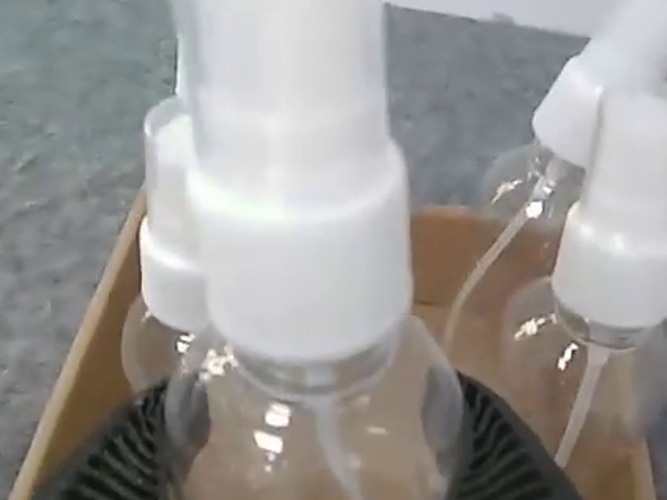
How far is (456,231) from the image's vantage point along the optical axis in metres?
0.235

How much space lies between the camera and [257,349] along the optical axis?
0.277 feet

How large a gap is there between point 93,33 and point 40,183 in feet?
0.355

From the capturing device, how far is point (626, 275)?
12.6 cm

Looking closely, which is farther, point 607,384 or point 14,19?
point 14,19

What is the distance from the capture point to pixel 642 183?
12.0 cm

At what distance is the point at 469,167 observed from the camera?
0.316m

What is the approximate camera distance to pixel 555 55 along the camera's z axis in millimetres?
368

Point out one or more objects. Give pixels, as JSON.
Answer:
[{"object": "clear spray bottle", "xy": [303, 444]}]

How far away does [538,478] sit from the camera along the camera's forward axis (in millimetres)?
93

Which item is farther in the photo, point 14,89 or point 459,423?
point 14,89

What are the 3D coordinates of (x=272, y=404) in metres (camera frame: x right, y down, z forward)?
(-0.008, 0.020, 0.094)

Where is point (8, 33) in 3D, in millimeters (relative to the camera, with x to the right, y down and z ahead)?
(-166, -111, 368)

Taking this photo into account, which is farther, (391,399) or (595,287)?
(595,287)

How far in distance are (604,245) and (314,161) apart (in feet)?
0.245

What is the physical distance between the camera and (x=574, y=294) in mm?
134

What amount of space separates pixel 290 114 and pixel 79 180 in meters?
0.256

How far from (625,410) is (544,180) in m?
0.055
